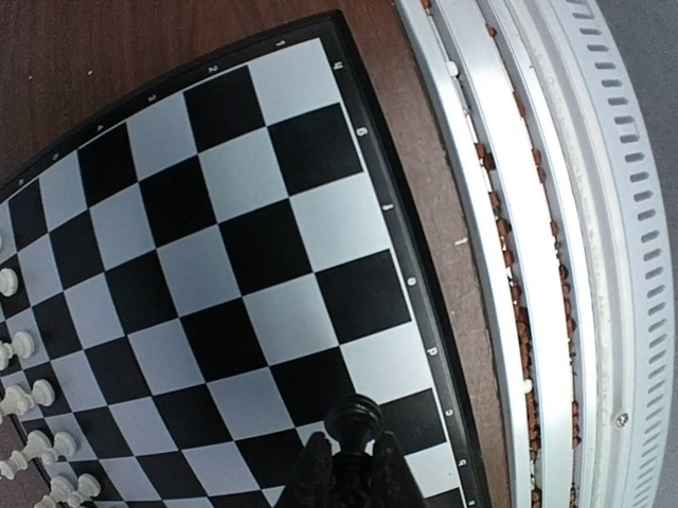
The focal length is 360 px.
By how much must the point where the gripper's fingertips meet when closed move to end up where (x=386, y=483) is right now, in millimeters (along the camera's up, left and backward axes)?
(6, -7, 27)

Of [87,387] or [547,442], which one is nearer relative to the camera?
[87,387]

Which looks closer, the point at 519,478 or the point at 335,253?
the point at 335,253

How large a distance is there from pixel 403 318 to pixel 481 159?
0.09m

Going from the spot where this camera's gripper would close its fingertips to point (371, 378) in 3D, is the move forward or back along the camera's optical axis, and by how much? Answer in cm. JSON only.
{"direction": "forward", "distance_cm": 5.2}

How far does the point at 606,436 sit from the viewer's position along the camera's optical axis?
0.17 m

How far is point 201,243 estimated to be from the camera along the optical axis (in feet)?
0.46

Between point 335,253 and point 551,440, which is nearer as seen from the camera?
point 335,253

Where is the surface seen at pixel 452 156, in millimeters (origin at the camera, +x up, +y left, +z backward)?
(50, -48, -156)

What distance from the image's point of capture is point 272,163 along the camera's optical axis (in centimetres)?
13.7

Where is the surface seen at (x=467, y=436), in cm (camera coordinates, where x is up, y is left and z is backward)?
(-8.1, -5.6, -14.8)

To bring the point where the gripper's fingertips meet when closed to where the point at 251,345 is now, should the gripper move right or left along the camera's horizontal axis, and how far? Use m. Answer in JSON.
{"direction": "left", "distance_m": 0.042}

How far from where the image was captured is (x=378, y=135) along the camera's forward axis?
0.449 ft

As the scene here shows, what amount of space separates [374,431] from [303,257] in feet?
0.23

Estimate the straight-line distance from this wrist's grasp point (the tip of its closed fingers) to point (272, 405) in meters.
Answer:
0.06

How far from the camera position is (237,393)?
14.5cm

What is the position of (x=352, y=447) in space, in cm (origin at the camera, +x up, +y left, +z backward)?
(-5.1, -0.1, -9.1)

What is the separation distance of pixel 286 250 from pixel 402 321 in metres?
0.06

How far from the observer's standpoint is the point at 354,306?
14.2 centimetres

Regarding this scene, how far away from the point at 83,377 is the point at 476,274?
0.21 metres

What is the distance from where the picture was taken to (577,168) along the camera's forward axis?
5.97 inches

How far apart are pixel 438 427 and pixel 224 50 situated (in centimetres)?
19.5

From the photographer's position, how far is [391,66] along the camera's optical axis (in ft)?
0.50

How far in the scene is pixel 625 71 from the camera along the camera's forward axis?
0.14 m

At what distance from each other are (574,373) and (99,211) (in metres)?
0.26
